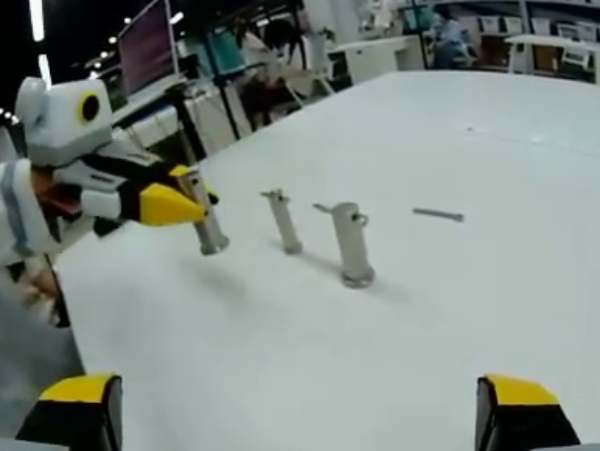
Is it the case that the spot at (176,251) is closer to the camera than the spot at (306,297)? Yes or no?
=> no
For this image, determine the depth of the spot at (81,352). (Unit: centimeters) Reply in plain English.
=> Close to 25.8cm.
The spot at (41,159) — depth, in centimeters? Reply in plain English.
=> Maybe 20.7cm.
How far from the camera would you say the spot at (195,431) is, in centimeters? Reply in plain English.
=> Roughly 17.4cm from the viewpoint.
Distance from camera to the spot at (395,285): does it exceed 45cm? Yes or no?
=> no
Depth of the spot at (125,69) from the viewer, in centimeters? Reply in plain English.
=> Approximately 85.2cm.
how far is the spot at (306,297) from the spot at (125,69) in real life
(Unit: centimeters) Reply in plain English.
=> Straight line: 98.2cm.
